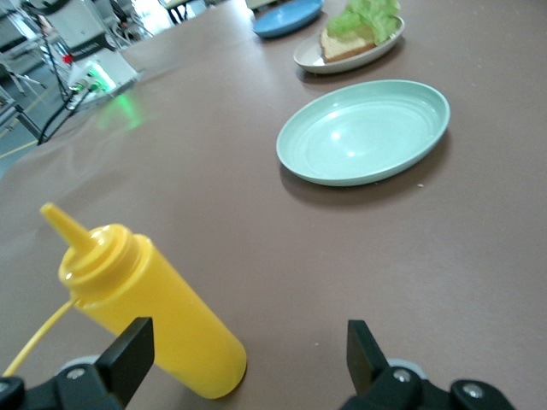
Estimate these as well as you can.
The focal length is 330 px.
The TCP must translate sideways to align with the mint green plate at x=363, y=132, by 12.2 cm to the right.
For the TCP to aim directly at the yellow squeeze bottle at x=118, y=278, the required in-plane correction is 6.4 cm to the left and 2.7 cm up.
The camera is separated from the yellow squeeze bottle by 15.5 cm.
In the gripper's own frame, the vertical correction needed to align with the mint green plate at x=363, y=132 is 12.2 cm up.
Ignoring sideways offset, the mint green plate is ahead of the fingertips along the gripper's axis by 25.9 cm.
